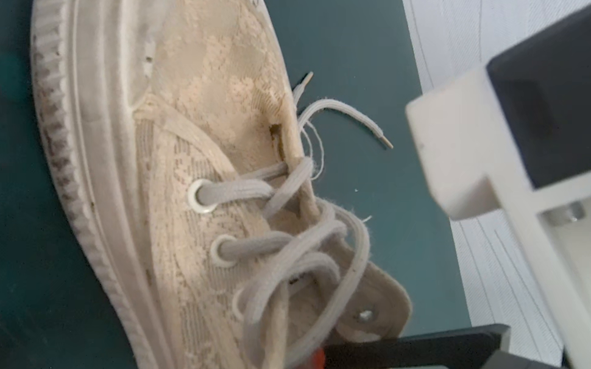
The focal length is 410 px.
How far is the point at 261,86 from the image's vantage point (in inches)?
6.10

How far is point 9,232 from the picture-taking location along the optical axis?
0.381 ft

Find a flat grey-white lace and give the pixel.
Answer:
[253, 324]

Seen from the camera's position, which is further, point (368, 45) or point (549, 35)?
point (368, 45)

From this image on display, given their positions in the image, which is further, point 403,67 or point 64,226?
point 403,67

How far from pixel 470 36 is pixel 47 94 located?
432mm

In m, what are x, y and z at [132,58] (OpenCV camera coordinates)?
(-0.047, -0.033, 0.116)

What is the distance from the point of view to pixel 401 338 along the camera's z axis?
15.3 centimetres

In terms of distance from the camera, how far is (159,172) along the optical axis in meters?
0.115

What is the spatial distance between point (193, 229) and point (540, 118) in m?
0.086

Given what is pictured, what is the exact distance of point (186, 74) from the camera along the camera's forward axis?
135 mm

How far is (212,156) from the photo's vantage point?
12.8 cm

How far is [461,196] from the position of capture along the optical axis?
0.095 meters

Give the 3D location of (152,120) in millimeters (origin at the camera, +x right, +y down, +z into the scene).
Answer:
(-42, -17, 118)

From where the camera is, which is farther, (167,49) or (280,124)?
(280,124)

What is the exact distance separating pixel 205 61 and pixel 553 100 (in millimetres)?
101

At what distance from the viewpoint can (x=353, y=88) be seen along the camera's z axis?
313 millimetres

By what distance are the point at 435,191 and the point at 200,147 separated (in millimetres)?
68
